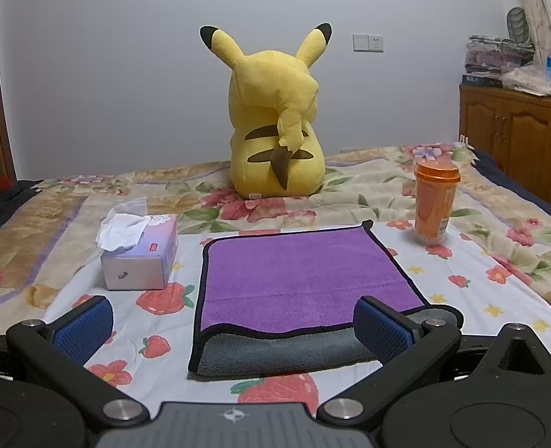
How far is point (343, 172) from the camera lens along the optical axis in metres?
1.081

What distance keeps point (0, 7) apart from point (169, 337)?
2092 millimetres

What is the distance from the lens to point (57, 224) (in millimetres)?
722

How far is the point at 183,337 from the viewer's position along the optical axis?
1.363ft

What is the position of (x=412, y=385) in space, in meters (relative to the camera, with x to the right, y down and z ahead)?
(0.031, 0.035, 0.072)

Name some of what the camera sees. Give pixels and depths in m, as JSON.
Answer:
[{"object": "purple towel", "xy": [297, 271], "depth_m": 0.551}, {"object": "yellow plush toy", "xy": [272, 126], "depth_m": 0.865}, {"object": "lid", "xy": [438, 173], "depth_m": 0.575}, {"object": "tissue box", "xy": [139, 252], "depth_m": 0.493}, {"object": "white strawberry-print cloth", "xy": [484, 292], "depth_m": 0.478}]

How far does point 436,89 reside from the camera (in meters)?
1.903

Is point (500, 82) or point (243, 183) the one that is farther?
point (500, 82)

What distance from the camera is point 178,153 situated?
185.1 cm

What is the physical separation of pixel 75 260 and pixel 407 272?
0.564 m

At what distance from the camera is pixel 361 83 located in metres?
1.853

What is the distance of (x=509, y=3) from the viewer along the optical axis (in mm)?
1673

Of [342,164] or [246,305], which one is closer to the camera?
[246,305]

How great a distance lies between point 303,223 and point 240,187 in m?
0.224

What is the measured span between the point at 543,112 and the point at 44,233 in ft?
6.105

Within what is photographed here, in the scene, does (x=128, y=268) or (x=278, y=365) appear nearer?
(x=278, y=365)

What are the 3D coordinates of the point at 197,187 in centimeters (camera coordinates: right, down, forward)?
(-21.2, -10.0, 100.1)

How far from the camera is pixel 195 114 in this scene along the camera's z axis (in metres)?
1.788
